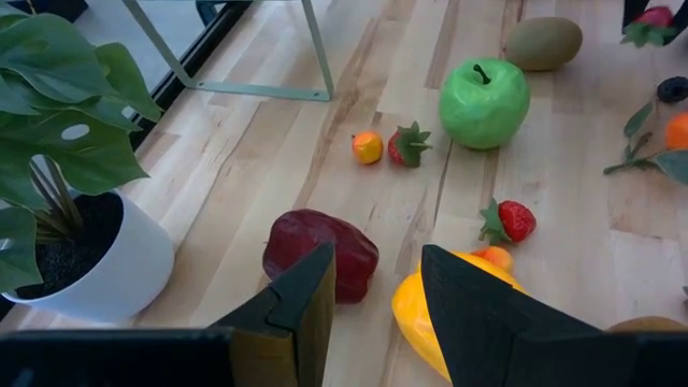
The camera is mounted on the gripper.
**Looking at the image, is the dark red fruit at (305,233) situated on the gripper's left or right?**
left

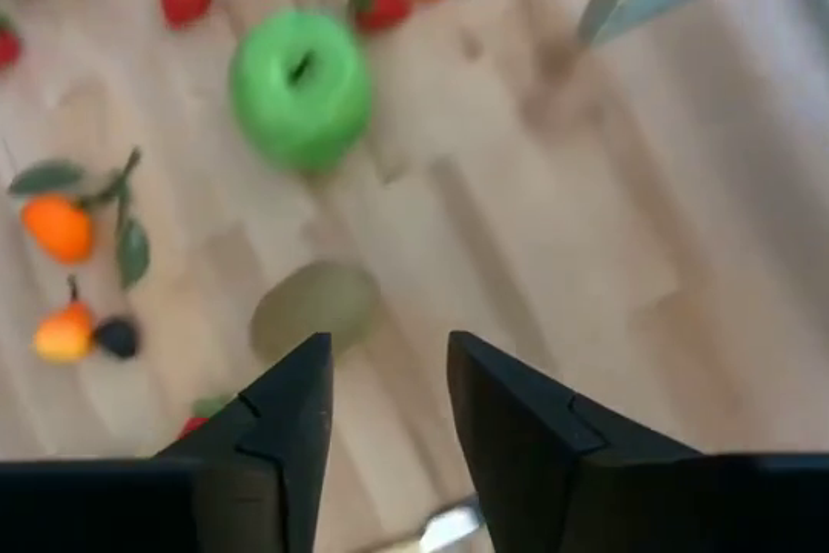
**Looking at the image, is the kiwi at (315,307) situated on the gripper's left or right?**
left

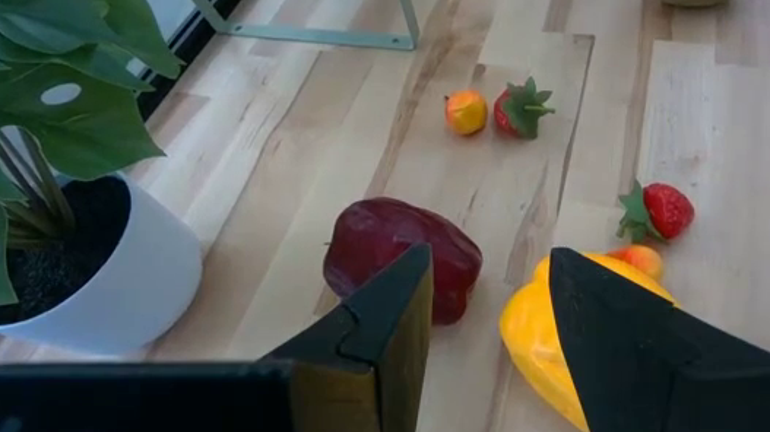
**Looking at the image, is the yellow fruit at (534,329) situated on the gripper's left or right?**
right

